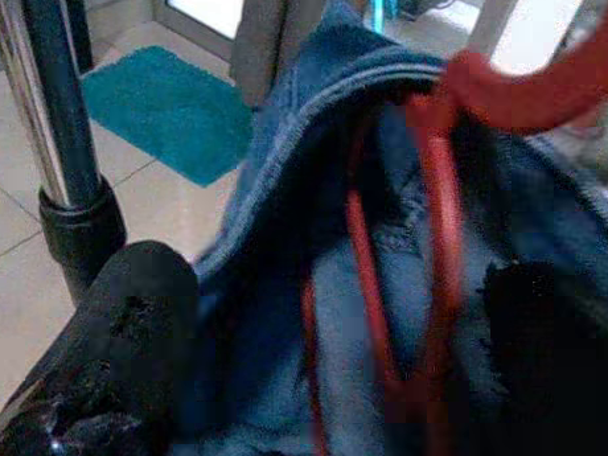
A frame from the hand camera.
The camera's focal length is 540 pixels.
Q: Is point column 587, row 292 farther from the camera than point column 19, row 233? (yes/no)
A: No
Q: Point column 82, row 157 closer than 33 cm to the lens? (yes/no)
A: Yes
Q: Nearer to camera: point column 501, row 42, or point column 439, row 327?
A: Point column 439, row 327
Q: I'm wondering how far point column 439, row 327 is from point column 501, row 42.
A: Approx. 57.5 cm
